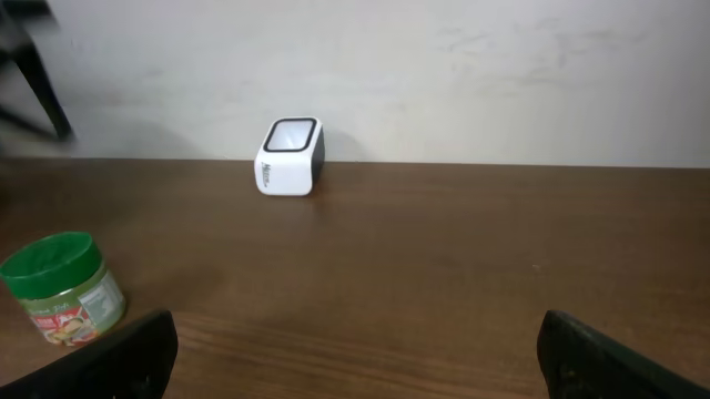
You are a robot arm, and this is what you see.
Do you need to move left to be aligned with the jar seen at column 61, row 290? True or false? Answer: true
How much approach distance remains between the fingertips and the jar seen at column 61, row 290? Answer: 16.3 cm
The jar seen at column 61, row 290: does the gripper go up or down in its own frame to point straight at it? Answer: down
